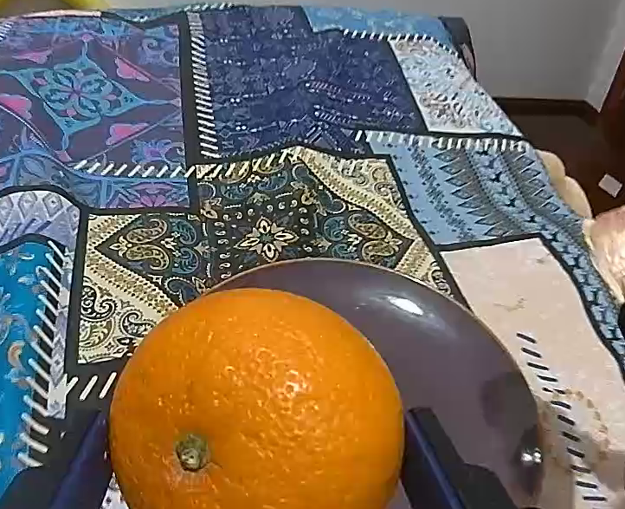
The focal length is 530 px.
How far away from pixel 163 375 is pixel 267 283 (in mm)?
194

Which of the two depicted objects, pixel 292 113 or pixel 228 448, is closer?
pixel 228 448

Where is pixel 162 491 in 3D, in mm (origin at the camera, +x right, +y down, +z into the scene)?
(-27, 43, 87)

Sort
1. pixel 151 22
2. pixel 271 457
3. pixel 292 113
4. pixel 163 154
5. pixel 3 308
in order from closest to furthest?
pixel 271 457 < pixel 3 308 < pixel 163 154 < pixel 292 113 < pixel 151 22

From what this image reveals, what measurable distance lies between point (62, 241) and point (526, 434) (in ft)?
0.910

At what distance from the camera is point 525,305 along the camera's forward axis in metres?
0.333

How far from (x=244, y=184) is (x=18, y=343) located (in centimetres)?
19.8

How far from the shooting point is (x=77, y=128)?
0.370 m

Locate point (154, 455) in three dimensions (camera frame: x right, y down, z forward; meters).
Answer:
(-0.028, 0.037, 0.089)

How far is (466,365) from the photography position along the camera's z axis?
0.908 feet

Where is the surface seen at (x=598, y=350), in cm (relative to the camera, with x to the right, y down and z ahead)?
(19.1, 6.1, 31.4)

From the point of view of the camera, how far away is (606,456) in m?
0.260

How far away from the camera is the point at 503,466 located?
0.234 m

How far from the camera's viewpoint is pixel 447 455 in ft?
0.299

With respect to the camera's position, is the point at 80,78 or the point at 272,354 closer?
the point at 272,354

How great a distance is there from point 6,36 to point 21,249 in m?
0.271

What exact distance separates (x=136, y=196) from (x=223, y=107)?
13.0 cm

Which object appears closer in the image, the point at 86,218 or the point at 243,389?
the point at 243,389

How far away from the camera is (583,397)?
0.285 metres

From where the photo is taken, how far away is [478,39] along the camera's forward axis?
160.4 centimetres

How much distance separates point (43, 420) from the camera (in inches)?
8.30

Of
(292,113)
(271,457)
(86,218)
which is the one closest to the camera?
(271,457)

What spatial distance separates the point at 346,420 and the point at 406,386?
0.603 feet
